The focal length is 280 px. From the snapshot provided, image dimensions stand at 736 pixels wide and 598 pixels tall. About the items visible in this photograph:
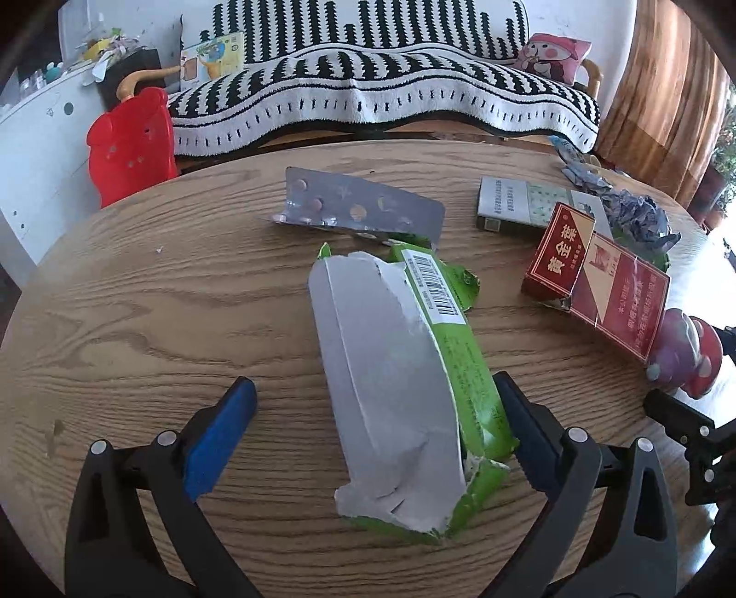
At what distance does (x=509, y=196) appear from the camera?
0.177 m

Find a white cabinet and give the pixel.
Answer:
[32, 152]

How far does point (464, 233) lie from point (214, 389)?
17.1 cm

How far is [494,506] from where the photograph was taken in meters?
0.084

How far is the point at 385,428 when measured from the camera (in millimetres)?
81

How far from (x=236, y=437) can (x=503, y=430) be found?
0.095 meters

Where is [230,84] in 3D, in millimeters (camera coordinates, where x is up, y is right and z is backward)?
(584, -381, -539)

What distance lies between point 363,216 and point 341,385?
103 millimetres

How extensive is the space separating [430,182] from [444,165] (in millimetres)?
35

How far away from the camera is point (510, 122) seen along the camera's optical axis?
2.132ft

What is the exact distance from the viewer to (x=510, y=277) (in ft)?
0.503

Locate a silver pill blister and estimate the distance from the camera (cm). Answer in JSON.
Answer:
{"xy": [364, 207], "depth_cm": 16.1}

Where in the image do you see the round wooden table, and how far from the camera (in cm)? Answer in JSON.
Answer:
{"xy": [138, 295], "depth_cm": 15.1}

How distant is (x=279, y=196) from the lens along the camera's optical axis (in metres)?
0.203

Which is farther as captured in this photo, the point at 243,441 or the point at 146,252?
the point at 146,252

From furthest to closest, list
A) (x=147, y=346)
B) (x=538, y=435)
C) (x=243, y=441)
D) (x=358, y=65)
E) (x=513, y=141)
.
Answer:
(x=513, y=141)
(x=358, y=65)
(x=147, y=346)
(x=243, y=441)
(x=538, y=435)

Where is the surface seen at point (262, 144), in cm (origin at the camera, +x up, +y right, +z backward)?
(42.0, -29.1, -65.3)

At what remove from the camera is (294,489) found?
92 mm

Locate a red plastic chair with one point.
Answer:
[134, 143]

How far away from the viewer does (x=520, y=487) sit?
0.087m

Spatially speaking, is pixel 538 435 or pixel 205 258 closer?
pixel 538 435
